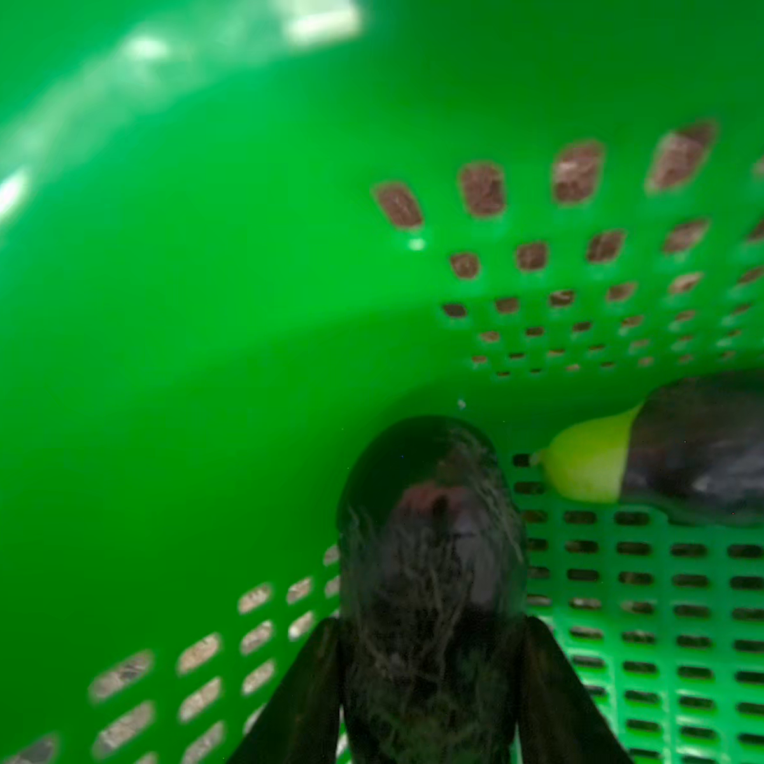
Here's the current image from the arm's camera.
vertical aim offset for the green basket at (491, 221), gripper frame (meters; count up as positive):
0.08
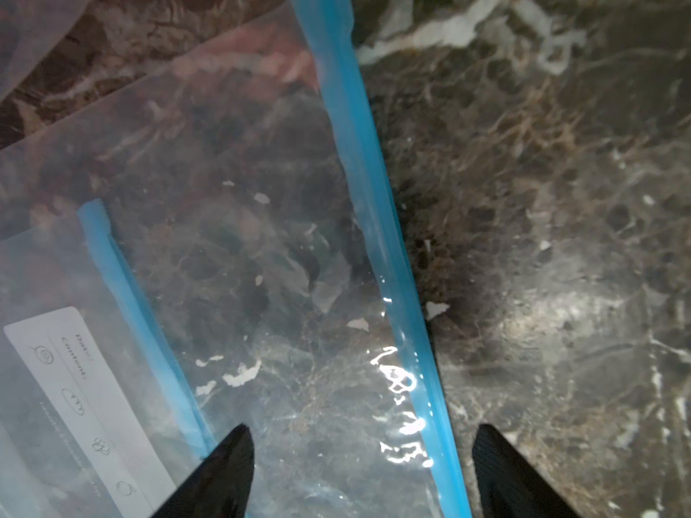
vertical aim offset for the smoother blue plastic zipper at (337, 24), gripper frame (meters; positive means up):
0.11
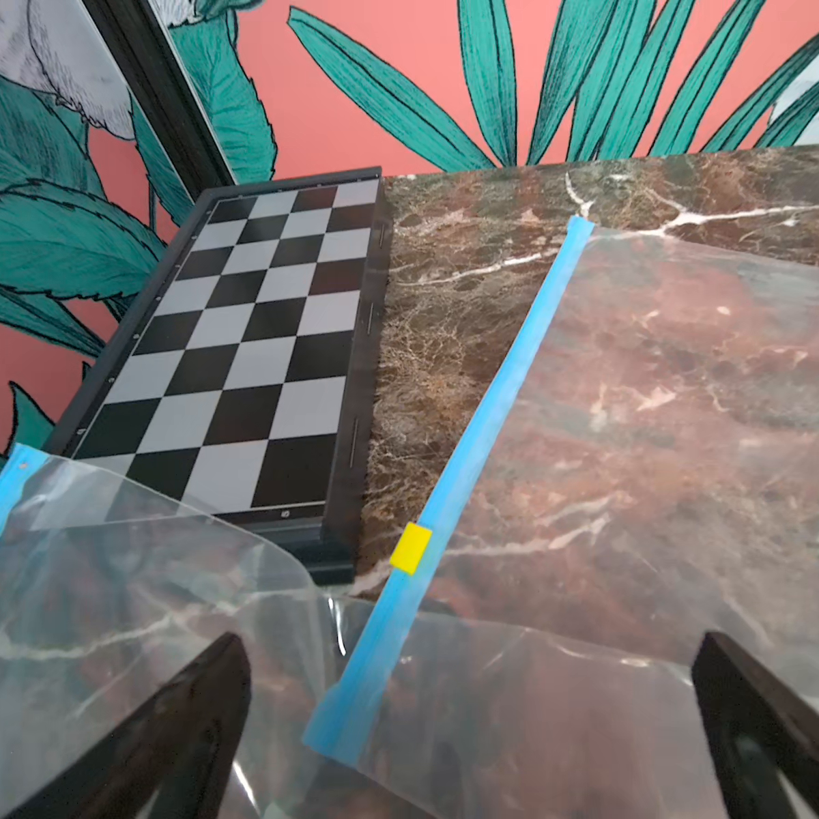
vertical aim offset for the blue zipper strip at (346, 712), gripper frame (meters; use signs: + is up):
-0.07
